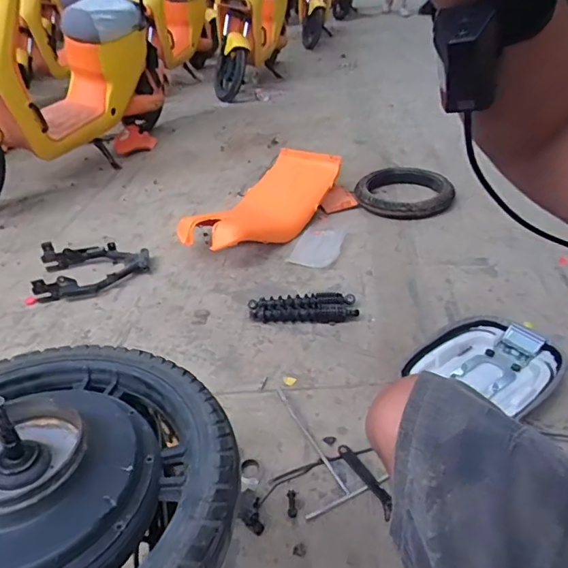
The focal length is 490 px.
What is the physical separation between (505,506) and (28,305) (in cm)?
138.1

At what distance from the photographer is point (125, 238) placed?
177.1 cm

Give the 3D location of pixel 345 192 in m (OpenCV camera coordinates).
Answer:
(0.235, -0.349, 1.868)

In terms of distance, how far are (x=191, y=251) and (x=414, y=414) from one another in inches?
49.21

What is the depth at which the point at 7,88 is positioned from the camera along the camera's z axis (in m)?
1.713

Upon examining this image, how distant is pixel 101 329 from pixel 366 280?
0.760 metres

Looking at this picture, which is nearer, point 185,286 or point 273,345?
point 273,345

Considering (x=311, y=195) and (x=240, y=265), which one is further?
(x=311, y=195)

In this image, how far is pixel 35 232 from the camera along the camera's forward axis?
1824mm

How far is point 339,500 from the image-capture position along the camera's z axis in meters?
0.880

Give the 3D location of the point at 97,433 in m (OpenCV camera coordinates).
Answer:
(-0.177, 0.142, 0.464)

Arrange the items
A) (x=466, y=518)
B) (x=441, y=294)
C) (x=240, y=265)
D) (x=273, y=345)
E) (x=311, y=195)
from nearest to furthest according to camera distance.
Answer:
1. (x=466, y=518)
2. (x=273, y=345)
3. (x=441, y=294)
4. (x=240, y=265)
5. (x=311, y=195)

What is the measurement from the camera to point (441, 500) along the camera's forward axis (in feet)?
1.498

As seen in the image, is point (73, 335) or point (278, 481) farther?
point (73, 335)

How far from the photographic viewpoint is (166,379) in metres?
0.552

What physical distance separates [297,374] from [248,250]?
542mm

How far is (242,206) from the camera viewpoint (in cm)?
165.2

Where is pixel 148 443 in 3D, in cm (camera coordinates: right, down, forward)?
(-13.5, 15.8, 48.5)

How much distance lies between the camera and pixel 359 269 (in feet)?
4.902

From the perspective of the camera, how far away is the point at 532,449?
0.472 metres

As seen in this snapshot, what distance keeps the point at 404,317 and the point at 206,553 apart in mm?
982

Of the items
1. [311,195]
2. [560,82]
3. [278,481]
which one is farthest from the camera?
[311,195]

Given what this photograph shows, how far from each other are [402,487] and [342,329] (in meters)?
0.789
